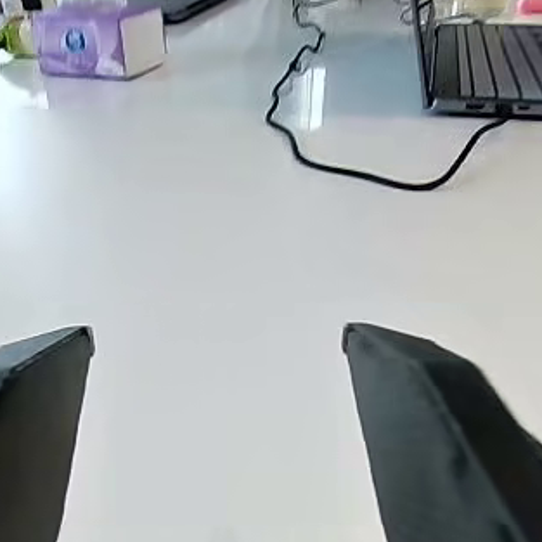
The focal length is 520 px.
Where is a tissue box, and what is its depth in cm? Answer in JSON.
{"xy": [116, 42], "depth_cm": 57.3}
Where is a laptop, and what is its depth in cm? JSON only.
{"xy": [522, 54], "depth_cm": 54.8}
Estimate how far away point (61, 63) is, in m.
0.61
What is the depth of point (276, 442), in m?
0.19
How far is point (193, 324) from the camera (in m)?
0.24
